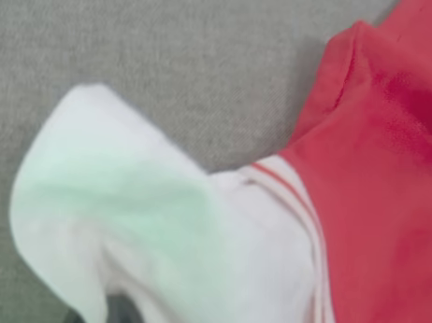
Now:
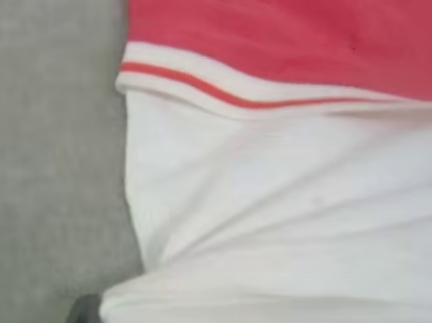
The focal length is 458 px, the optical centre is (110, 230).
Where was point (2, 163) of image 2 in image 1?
out of view
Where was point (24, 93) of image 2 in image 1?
out of view
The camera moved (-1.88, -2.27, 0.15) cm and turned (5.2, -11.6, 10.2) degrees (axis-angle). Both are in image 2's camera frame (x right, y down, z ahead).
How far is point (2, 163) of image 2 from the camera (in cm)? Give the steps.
Match in image 1: out of view, so can't triangulate
Depth ≈ 14.5 cm
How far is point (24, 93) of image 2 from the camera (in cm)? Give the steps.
Match in image 1: out of view, so can't triangulate
Depth ≈ 15.8 cm
